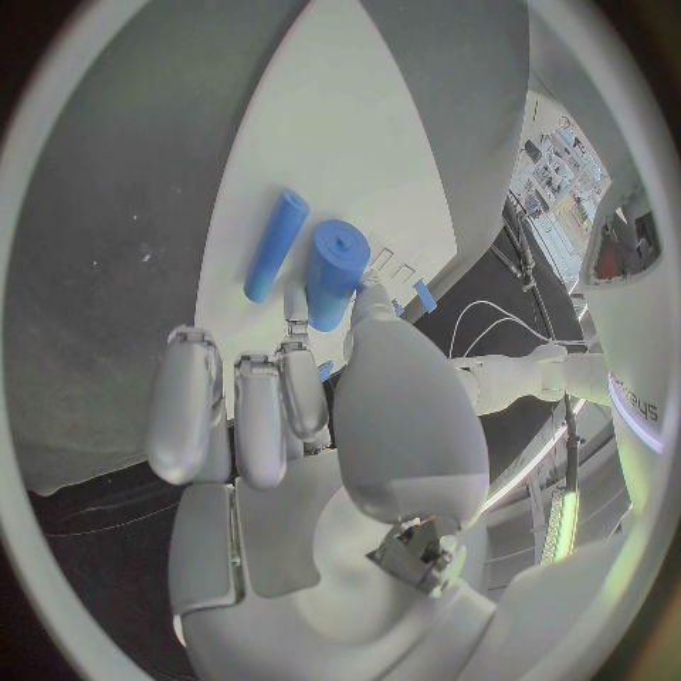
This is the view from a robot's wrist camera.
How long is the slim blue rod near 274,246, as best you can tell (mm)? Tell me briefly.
Maybe 49mm.
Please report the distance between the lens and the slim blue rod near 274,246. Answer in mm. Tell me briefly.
It's roughly 79mm from the lens.
